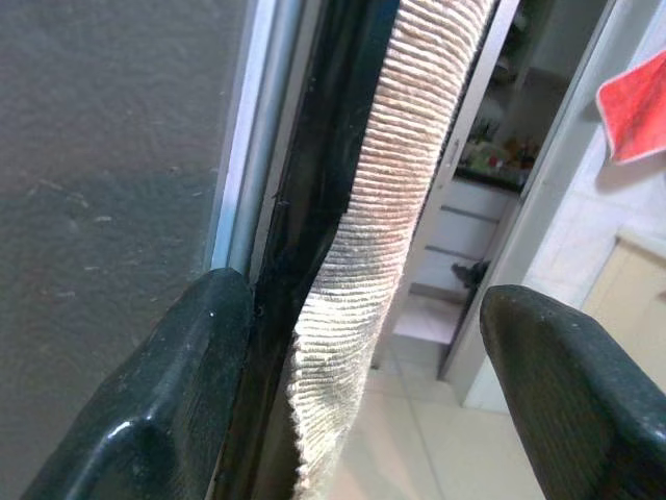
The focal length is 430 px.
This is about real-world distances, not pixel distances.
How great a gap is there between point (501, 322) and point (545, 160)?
40.29 inches

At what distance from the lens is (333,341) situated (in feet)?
0.32

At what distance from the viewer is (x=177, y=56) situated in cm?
8.2

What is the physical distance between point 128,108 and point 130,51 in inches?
0.41

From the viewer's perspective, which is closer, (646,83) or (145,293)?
(145,293)

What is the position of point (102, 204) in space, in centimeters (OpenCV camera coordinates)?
(-4.9, -1.0, 9.0)

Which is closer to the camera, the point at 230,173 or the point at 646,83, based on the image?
the point at 230,173

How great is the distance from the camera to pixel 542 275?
40.35 inches

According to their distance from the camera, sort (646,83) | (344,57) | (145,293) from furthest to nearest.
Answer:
(646,83) > (145,293) > (344,57)

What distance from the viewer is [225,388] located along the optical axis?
80mm

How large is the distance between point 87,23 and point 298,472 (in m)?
0.10

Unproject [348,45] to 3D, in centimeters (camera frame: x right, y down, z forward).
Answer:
(0.2, -3.5, 7.2)

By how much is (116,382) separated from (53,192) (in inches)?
1.85

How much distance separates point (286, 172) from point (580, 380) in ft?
0.21

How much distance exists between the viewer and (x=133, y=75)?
0.262 feet

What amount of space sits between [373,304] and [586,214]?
106.3cm

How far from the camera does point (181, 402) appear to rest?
0.200ft

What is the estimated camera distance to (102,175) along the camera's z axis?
8.6 cm

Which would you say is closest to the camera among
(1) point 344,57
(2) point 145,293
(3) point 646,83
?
(1) point 344,57

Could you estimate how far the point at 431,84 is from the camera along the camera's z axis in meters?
0.08

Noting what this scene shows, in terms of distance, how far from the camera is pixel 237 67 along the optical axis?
8.4 cm

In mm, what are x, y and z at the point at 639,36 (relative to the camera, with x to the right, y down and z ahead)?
(659, -464, 903)
